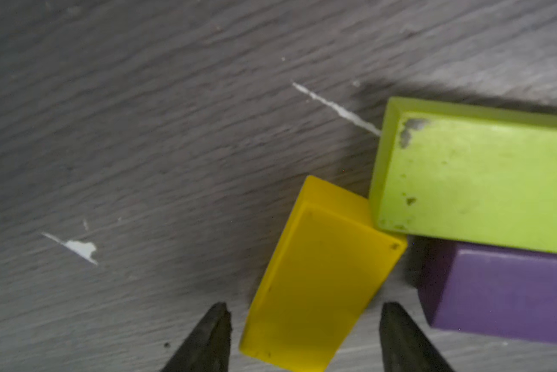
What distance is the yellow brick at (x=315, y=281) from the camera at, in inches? 3.2
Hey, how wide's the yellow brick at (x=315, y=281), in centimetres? 3.1
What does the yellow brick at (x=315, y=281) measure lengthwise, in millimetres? 60
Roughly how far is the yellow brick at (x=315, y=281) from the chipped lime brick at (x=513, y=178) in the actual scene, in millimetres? 55
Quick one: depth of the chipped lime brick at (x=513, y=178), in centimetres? 6.5
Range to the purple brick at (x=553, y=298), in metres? 0.077
